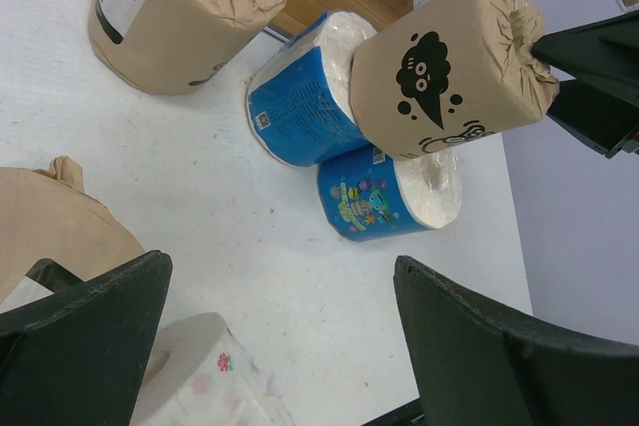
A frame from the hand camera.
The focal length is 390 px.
- What distance is the roll seen at (302, 120) from the robot's fingertips? Reply in plain English.
- Straight-line range from the fingertips to the roll seen at (302, 120): 0.201 meters.
